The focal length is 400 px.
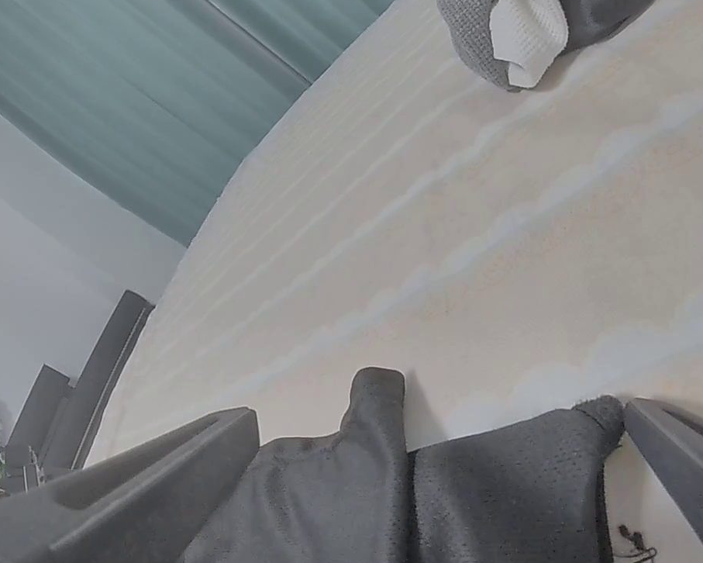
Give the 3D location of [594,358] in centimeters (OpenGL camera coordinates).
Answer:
(7.1, -2.5, -10.7)

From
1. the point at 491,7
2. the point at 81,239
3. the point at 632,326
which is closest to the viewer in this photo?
the point at 632,326

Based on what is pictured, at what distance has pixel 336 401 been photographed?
0.21 m

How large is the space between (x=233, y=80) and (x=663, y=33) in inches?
73.60

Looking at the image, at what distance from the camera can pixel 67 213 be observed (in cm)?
228.5

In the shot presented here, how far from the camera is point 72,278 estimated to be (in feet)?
7.53

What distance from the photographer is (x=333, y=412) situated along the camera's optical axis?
0.21 meters

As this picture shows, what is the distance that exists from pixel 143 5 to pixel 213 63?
0.43 meters

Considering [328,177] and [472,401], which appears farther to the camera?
[328,177]

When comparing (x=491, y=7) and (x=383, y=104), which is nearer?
(x=491, y=7)

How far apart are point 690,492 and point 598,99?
16.5cm

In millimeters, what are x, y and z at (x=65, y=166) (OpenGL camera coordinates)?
(-1887, 660, -2318)

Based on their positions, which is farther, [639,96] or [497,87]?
[497,87]

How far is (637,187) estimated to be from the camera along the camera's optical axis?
11.6cm

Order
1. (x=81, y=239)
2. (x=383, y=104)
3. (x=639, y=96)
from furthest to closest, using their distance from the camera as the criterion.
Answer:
(x=81, y=239) > (x=383, y=104) > (x=639, y=96)

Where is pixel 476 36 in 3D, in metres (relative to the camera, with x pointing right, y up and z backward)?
(0.070, 0.143, -0.199)

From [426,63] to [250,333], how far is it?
1.052 ft

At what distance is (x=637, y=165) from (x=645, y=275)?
0.155ft

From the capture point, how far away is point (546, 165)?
0.531 ft

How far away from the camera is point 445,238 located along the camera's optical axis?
200 millimetres

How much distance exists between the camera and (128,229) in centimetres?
251.9

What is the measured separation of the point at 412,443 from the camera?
150mm

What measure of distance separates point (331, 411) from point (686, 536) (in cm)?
16.5
